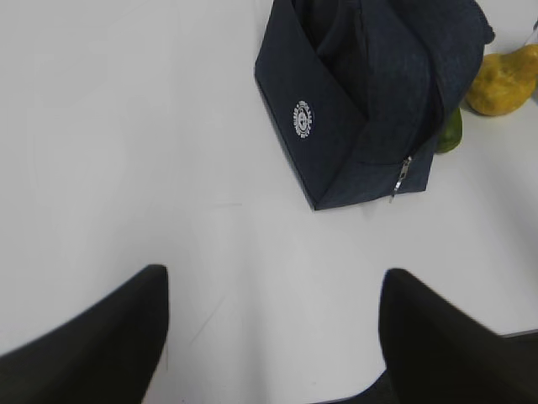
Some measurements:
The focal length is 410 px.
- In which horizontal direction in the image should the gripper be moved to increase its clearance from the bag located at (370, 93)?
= left
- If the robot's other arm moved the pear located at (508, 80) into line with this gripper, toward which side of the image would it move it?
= left
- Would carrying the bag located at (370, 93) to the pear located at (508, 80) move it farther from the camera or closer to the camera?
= farther
